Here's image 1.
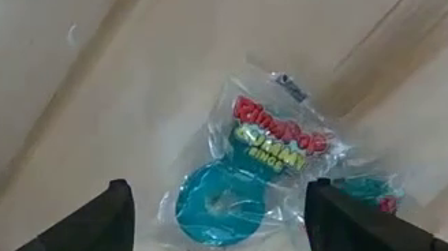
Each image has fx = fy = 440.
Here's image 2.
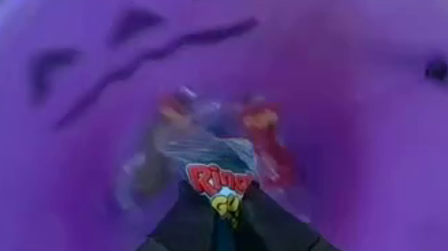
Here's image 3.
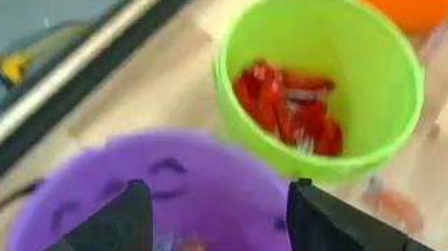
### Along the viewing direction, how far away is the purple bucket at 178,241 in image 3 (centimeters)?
The purple bucket at 178,241 in image 3 sits about 35.2 cm away.

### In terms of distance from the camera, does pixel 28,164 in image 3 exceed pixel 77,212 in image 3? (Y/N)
Y

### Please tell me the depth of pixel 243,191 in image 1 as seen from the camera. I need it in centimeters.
Maybe 12.4 cm.

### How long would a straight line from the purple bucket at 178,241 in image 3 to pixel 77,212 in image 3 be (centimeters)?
About 9.6 cm apart.

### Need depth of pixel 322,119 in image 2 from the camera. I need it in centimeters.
I'd say 23.1 cm.

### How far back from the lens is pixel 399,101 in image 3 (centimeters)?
It's about 34.7 cm away.

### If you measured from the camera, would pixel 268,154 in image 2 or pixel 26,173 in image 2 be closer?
Should be pixel 26,173 in image 2.

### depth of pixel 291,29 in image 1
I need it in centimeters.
I'd estimate 11.7 cm.

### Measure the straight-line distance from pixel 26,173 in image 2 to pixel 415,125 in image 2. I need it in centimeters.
Just about 14.9 cm.

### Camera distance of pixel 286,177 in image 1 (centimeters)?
Maybe 12.3 cm.

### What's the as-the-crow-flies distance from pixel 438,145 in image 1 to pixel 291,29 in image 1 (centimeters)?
Close to 5.6 cm.

